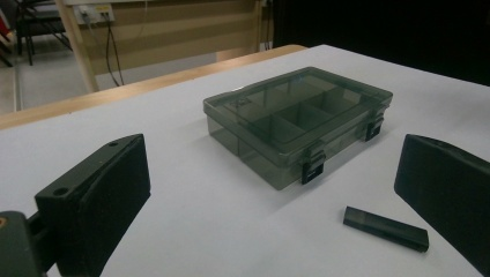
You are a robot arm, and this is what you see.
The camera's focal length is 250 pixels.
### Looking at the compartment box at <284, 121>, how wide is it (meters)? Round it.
0.21m

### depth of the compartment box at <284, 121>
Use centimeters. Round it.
26cm

